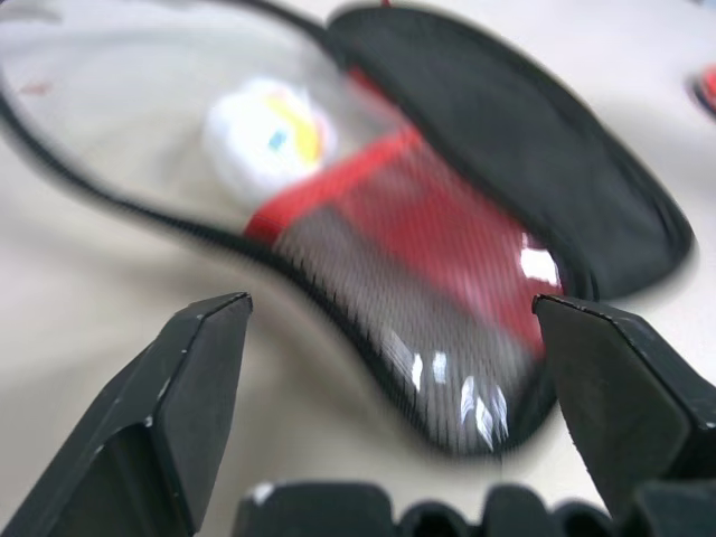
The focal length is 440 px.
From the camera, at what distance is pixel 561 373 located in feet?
0.307

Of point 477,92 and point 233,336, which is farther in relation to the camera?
point 477,92

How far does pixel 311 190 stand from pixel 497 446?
102mm

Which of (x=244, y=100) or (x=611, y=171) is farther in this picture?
(x=611, y=171)

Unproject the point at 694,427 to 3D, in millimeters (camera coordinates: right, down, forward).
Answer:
(45, 21, 59)

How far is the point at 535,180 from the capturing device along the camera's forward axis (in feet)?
0.794

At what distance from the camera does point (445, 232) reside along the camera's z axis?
175mm

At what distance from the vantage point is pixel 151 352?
0.224 feet

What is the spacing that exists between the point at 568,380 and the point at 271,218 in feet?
0.314

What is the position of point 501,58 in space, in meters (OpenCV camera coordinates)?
(0.106, -0.158, 0.327)

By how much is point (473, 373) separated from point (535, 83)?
0.845 ft

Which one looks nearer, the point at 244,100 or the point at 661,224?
the point at 244,100

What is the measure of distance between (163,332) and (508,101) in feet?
0.931

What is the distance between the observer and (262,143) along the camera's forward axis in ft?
0.536

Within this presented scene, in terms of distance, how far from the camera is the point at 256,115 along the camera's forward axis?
168 mm

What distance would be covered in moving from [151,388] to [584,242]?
0.213m

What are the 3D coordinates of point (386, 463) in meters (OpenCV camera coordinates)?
(0.008, 0.059, 0.135)

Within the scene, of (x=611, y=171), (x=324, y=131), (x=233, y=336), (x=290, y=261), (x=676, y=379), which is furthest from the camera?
(x=611, y=171)

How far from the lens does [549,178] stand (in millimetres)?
247

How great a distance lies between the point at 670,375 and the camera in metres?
0.064

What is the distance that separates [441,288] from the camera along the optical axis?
0.157 meters

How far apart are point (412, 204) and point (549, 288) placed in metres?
0.064

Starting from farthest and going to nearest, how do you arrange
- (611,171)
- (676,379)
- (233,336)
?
(611,171), (233,336), (676,379)
